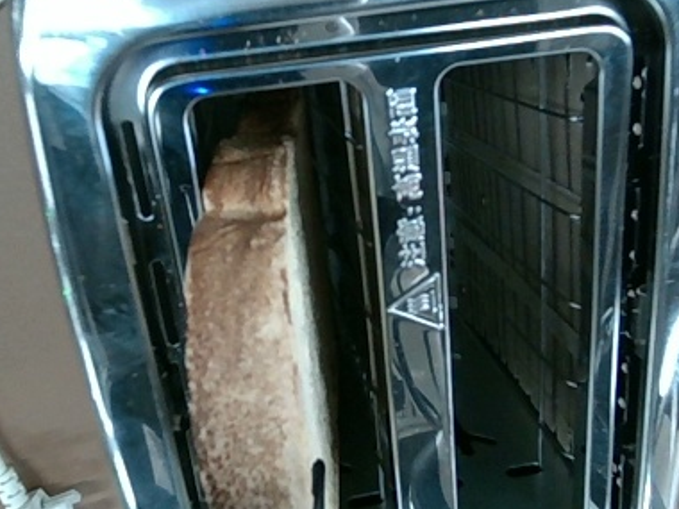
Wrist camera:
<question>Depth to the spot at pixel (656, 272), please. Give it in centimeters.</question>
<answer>~16.7 cm</answer>
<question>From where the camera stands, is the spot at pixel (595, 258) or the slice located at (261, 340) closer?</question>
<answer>the slice located at (261, 340)</answer>
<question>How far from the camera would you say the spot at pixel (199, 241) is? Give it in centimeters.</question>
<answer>~12.8 cm</answer>
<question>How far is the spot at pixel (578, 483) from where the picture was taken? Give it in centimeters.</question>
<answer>~19.5 cm</answer>
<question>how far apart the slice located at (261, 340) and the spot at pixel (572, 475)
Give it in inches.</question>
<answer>~4.8 in</answer>
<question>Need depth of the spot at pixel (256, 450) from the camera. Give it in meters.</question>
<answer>~0.119 m</answer>
